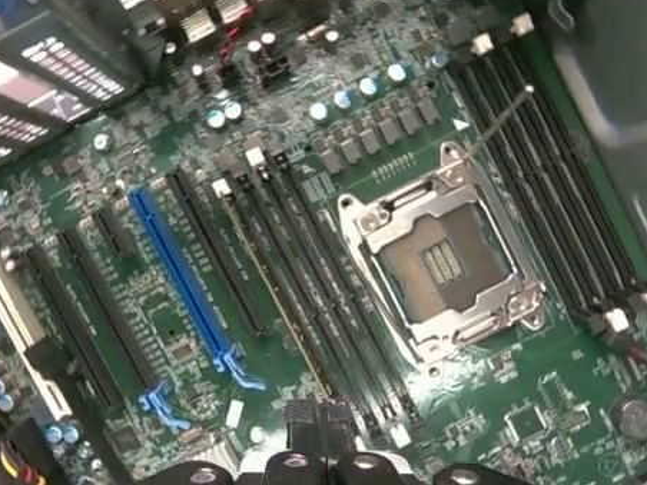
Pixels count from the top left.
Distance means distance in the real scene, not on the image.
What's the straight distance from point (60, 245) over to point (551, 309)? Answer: 245 millimetres
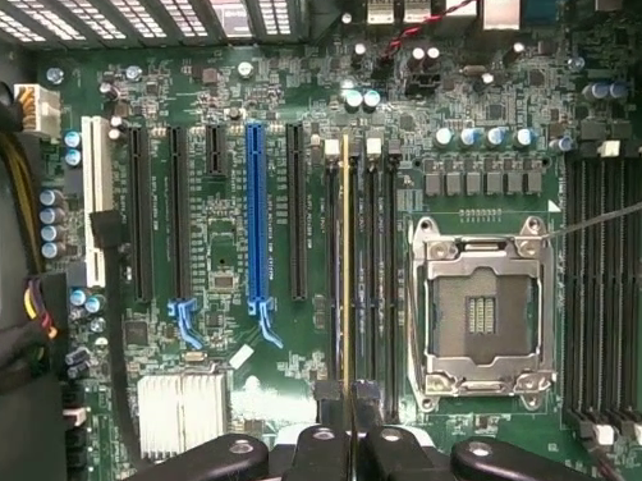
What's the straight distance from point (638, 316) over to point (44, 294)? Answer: 304 millimetres
